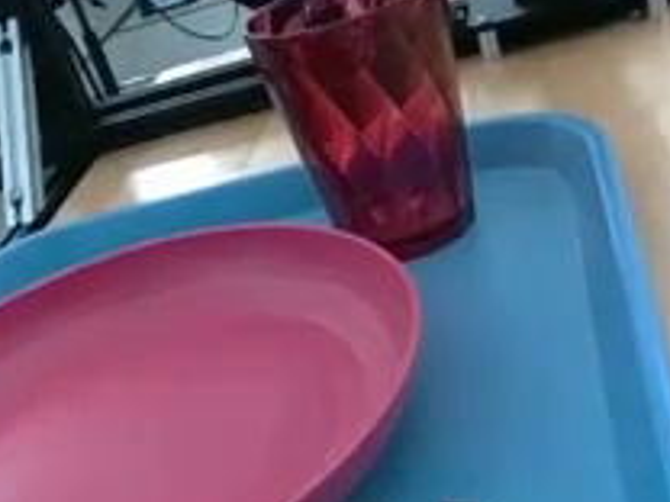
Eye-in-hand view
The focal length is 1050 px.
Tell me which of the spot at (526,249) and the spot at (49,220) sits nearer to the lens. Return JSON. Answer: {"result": "spot at (526,249)"}
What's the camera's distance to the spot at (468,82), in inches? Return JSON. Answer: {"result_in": 27.2}
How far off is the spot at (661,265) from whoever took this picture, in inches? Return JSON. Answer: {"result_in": 16.7}
